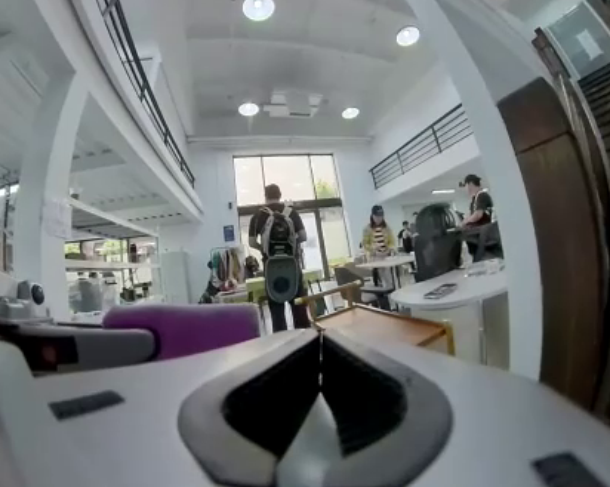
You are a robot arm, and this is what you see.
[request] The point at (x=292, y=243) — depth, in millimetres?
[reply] 2052 millimetres
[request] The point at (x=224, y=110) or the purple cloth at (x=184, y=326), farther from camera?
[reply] The point at (x=224, y=110)
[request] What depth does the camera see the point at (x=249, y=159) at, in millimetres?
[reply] 5687 millimetres
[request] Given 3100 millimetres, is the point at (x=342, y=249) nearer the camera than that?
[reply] No
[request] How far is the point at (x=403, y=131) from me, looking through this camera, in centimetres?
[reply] 491.4 centimetres
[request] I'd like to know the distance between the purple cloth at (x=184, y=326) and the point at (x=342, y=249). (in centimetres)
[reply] 596.6 centimetres
